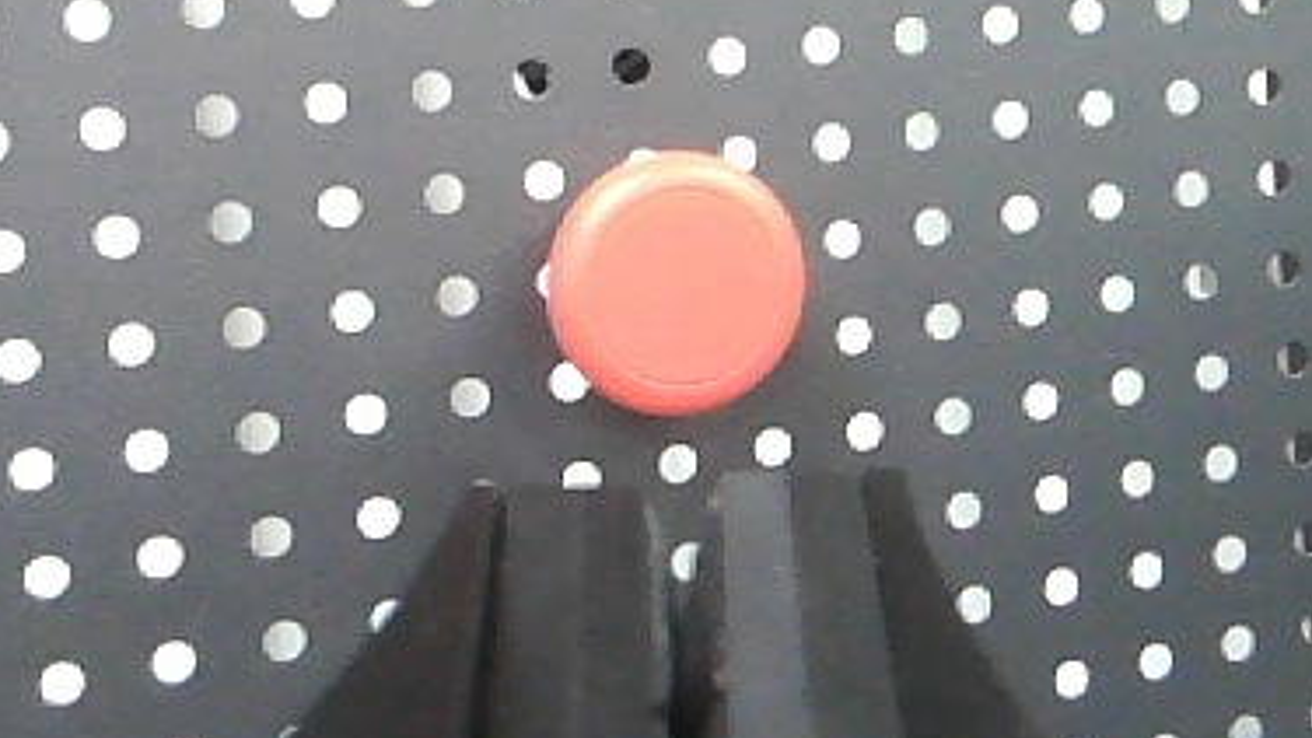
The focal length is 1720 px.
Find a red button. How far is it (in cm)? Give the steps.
Pixel: (673, 281)
Edge pixels: (678, 152), (678, 414)
Apparent span = 414 - 152 = 262 px
Physical span ≈ 3.9 cm
Depth = focal length * physical span / apparent span = 1720 * 3.9 / 262 = 25.6 cm
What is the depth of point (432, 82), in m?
0.262
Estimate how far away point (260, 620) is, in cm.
25.7
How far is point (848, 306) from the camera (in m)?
0.278
